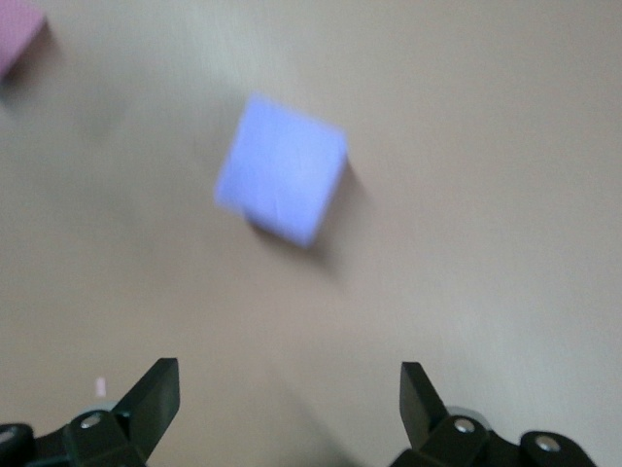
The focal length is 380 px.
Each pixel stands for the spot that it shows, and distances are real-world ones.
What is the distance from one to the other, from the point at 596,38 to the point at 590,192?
0.104 meters

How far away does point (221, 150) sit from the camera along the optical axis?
0.894 feet

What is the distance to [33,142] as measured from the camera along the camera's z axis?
0.921 ft

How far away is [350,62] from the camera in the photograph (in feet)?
0.871

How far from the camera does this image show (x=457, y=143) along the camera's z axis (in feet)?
0.861

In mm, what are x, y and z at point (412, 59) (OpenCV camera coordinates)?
(69, -125, 263)

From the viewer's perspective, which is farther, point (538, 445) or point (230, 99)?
point (230, 99)

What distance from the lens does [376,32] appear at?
0.866 ft

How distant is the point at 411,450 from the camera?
0.286 ft

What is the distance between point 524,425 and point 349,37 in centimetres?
30.1

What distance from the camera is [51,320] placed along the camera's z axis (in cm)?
28.3

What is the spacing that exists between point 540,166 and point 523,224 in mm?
41

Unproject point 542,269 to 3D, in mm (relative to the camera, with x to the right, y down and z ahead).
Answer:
(160, 22, 261)

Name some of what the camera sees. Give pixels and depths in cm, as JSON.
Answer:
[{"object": "purple block", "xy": [282, 180], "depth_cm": 20.9}]

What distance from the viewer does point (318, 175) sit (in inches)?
8.20

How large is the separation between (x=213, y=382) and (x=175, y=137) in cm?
18.2

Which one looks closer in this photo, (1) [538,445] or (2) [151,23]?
(1) [538,445]
